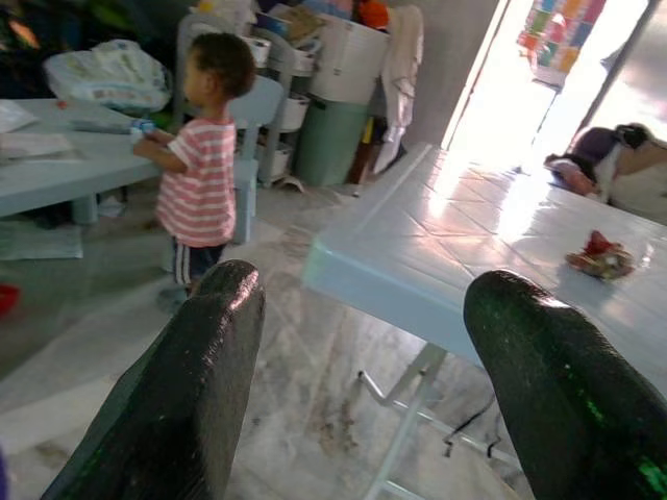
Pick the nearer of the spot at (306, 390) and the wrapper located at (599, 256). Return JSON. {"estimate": "wrapper located at (599, 256)"}
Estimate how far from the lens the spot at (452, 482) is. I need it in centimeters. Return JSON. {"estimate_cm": 105.1}
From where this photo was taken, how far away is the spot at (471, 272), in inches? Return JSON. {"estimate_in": 16.0}
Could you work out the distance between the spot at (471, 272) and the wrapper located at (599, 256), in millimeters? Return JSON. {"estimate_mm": 208}
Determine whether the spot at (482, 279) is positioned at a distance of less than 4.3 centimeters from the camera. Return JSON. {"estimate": false}
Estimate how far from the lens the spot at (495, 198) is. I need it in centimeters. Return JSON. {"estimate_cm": 70.5}
